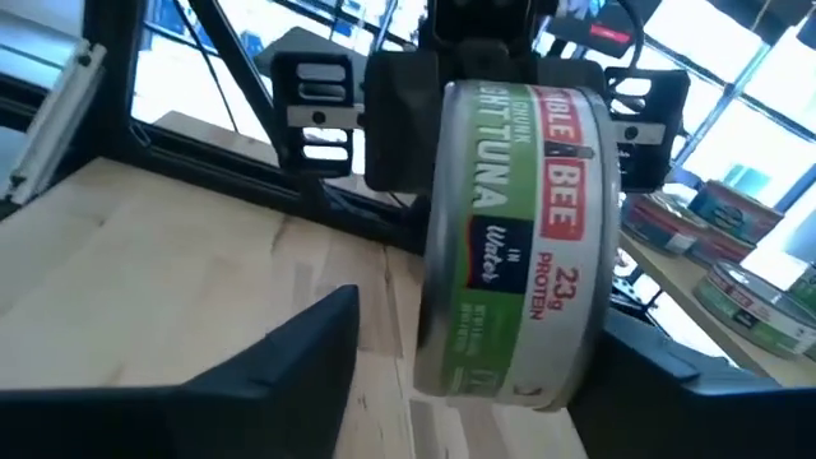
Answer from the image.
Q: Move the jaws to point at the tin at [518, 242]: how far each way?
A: right by 0.7 centimeters; up by 2.8 centimeters
